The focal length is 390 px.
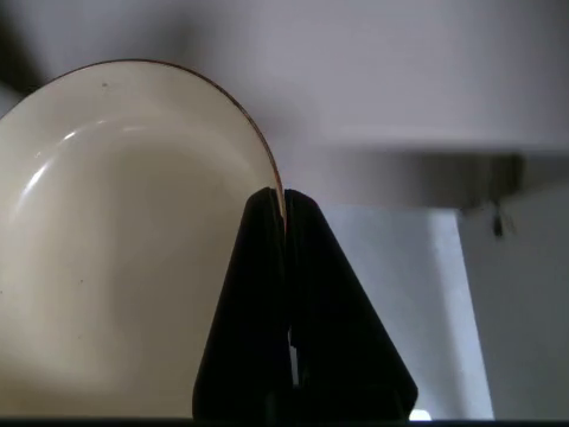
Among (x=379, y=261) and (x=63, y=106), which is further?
(x=379, y=261)

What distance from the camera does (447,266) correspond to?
659mm

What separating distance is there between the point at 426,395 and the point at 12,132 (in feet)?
2.248

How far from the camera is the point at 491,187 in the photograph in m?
0.466

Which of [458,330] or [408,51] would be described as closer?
[408,51]

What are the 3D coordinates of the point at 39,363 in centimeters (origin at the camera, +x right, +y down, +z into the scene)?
(-10.4, 6.4, 15.6)

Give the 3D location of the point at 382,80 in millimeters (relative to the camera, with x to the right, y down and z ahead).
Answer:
(73, -100, 297)

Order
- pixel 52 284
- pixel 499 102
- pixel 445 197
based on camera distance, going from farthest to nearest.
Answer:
1. pixel 445 197
2. pixel 499 102
3. pixel 52 284

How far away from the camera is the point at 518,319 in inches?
17.51

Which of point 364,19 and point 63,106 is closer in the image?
point 63,106

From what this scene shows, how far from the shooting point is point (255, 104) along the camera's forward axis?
30.6 centimetres

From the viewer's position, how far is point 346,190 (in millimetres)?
588

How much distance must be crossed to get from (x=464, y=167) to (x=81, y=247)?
528mm

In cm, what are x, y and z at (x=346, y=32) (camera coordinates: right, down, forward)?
(4.8, -14.0, 30.4)

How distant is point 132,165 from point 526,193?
0.386 meters

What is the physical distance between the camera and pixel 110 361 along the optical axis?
0.521 feet

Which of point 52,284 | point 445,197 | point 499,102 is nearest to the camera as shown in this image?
point 52,284

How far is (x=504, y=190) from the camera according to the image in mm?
450

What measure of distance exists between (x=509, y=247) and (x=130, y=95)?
1.405 ft

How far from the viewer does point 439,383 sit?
642 mm

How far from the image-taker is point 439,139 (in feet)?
0.944

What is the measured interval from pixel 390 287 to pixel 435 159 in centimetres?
22.3

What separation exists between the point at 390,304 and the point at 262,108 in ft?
1.530
